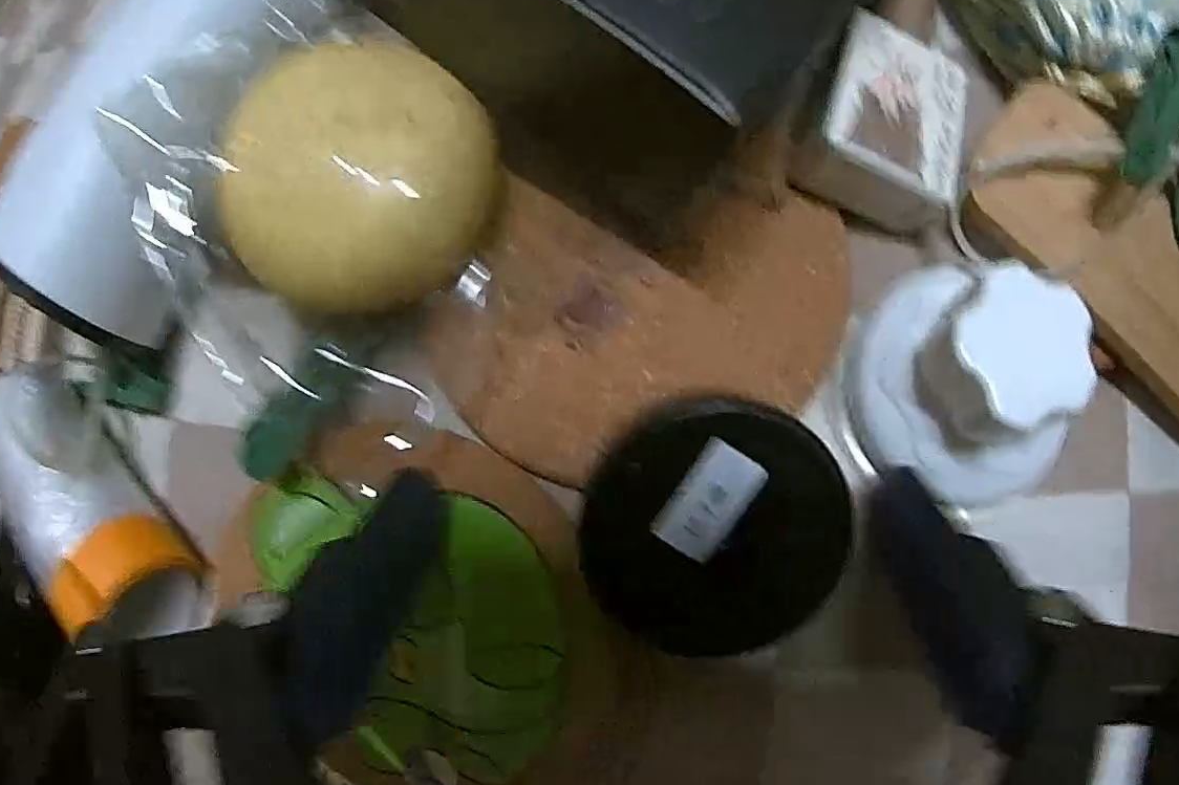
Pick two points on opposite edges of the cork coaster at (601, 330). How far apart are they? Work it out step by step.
Actual size ≈ 8.7 cm
Edges: (431, 326), (837, 349)
Size in pixels = √((837 − 431)² + (349 − 326)²) = 407 px
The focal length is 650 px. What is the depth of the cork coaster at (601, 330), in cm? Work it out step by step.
Distance = focal length × actual size / size in pixels = 650 × 8.7 / 407 = 13.9 cm
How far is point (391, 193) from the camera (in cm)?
10.8
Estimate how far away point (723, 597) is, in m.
0.103
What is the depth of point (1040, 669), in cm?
5.9
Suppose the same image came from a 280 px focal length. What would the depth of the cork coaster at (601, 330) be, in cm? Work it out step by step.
Distance = focal length × actual size / size in pixels = 280 × 8.7 / 407 = 6.0 cm
